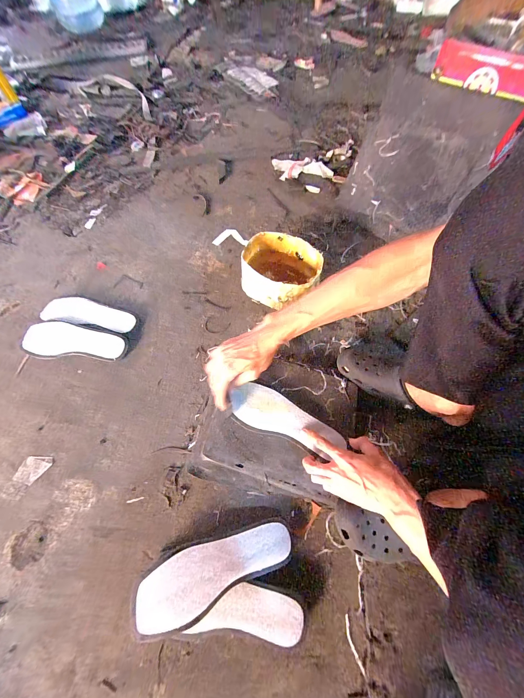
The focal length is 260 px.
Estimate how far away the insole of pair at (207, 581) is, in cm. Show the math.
Endpoints: (135, 626), (286, 527)
True size ≈ 29.1 cm
Size in the image = √((286 − 135)² + (626 − 527)²) = 181 px
Depth = focal length × true size / size in the image = 260 × 29.1 / 181 = 41.8 cm
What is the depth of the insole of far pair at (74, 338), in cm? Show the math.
Endpoints: (22, 340), (126, 344)
True size ≈ 25.1 cm
Size in the image = √((126 − 22)² + (344 − 340)²) = 104 px
Depth = focal length × true size / size in the image = 260 × 25.1 / 104 = 62.8 cm
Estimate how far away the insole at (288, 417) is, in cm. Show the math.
Endpoints: (230, 395), (346, 443)
True size ≈ 24.9 cm
Size in the image = √((346 − 230)² + (443 − 395)²) = 126 px
Depth = focal length × true size / size in the image = 260 × 24.9 / 126 = 51.4 cm
